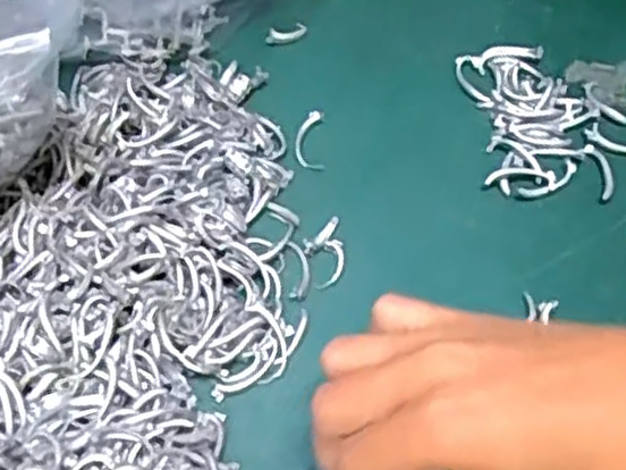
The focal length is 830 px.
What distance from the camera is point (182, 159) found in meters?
0.377

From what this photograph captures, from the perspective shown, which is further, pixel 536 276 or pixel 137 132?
pixel 137 132

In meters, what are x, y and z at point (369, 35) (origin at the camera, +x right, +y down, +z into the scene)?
(0.029, -0.102, 0.424)

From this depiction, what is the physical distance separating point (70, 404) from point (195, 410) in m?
0.045

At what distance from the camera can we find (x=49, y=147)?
1.235ft

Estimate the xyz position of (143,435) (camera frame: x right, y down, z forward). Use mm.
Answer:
(-60, 71, 299)

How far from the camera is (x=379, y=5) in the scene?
436 millimetres

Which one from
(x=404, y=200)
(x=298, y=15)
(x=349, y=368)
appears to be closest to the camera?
(x=349, y=368)

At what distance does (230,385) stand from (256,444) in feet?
0.083

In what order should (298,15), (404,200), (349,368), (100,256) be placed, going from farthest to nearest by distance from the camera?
1. (298,15)
2. (404,200)
3. (100,256)
4. (349,368)

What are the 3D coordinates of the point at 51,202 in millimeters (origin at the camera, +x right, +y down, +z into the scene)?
(-110, -14, 354)

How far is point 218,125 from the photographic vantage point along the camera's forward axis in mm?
386

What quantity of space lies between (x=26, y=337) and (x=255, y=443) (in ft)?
0.316

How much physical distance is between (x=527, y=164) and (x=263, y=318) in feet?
0.448

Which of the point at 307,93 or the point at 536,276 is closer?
the point at 536,276

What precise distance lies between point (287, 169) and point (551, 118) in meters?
0.122

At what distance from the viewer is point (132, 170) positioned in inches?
14.56

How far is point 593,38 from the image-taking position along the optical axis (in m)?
0.407

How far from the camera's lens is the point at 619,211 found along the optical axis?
0.350 m

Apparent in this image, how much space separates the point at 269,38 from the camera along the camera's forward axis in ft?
1.390

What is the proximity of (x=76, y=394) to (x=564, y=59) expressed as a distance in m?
0.271

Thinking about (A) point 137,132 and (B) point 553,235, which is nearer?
(B) point 553,235

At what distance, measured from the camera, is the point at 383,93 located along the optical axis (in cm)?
40.8
